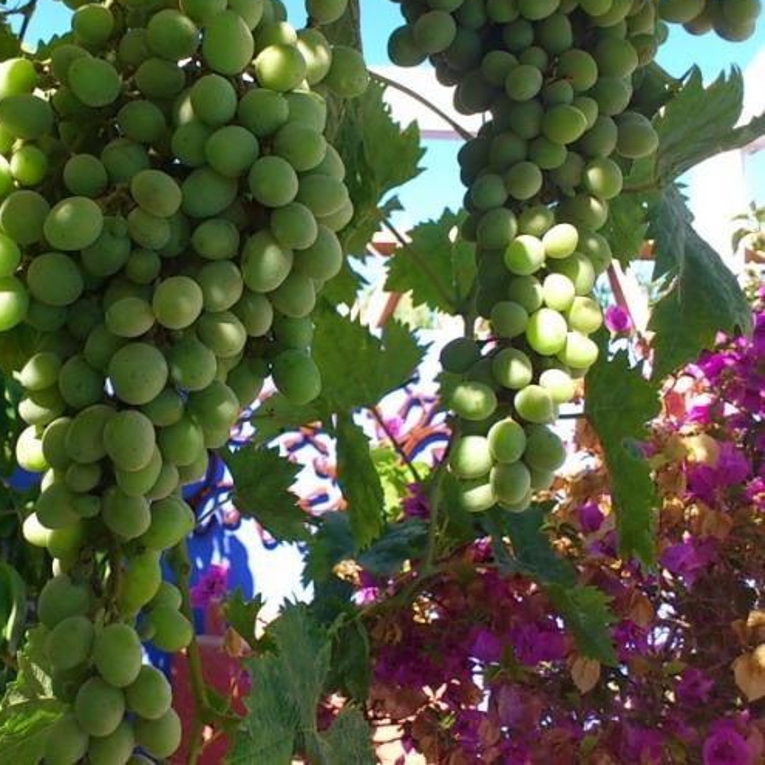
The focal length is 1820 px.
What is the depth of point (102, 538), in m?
0.591
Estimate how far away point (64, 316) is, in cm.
61.0
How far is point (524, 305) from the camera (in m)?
0.749
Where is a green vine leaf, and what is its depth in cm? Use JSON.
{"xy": [622, 455], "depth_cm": 84.2}
